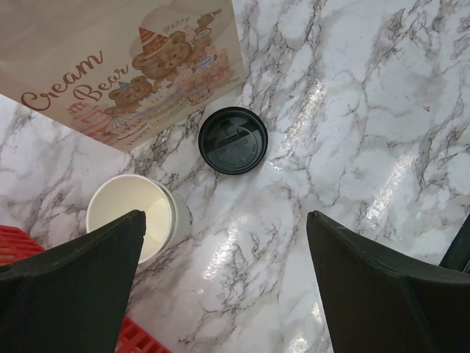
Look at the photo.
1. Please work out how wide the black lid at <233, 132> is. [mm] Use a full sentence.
The black lid at <233, 132> is roughly 92mm across.
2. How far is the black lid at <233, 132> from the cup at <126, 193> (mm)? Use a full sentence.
The distance from the black lid at <233, 132> to the cup at <126, 193> is 162mm.
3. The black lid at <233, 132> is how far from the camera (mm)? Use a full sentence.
Along the camera's viewing axis, the black lid at <233, 132> is 396mm out.
